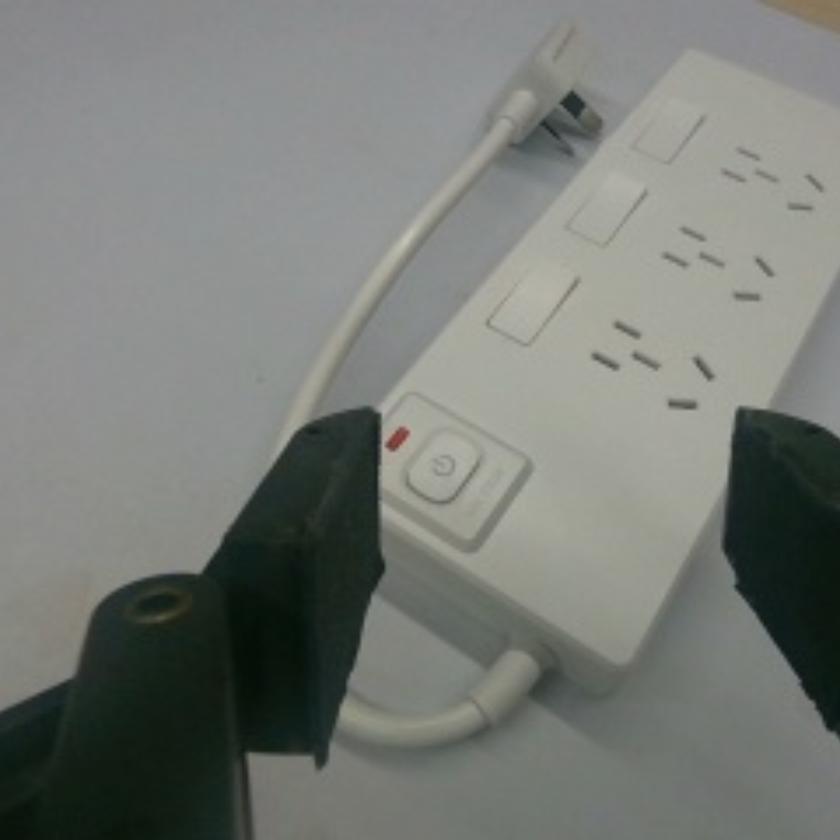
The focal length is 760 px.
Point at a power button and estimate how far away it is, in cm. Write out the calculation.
Position in the image: (446, 477)
Opposite edges: (420, 496), (464, 441)
Span in the image = √((464 - 420)² + (496 - 441)²) = 70 px
Physical span ≈ 1.8 cm
Depth = focal length × physical span / span in the image = 760 × 1.8 / 70 = 19.5 cm
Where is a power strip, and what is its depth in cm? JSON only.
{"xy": [687, 299], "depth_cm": 21.8}
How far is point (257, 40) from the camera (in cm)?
30.9
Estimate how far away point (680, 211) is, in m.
0.235
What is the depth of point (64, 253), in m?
0.248
